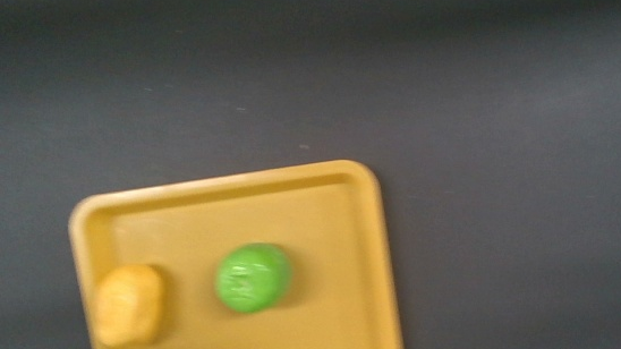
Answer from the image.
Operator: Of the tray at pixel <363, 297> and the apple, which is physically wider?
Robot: The tray.
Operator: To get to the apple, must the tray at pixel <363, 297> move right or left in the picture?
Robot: Left.
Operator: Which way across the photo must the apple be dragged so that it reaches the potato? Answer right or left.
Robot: Left.
